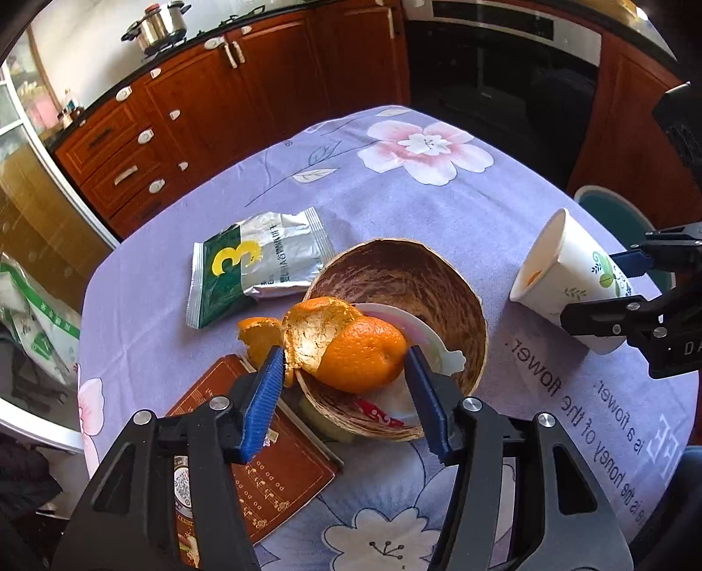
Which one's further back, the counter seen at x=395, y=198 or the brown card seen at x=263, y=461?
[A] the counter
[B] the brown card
[A] the counter
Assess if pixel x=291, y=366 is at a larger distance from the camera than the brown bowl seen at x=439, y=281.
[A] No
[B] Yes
[A] No
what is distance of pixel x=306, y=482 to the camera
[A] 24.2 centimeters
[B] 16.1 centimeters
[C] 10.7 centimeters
[C] 10.7 centimeters
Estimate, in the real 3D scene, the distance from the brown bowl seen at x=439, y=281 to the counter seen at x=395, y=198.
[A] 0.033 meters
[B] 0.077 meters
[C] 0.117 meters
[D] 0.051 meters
[C] 0.117 meters
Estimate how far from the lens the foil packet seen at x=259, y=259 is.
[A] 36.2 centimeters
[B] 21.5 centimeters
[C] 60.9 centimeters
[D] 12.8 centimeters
[B] 21.5 centimeters
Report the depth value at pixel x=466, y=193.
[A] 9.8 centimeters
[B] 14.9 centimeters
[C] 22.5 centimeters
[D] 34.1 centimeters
[C] 22.5 centimeters
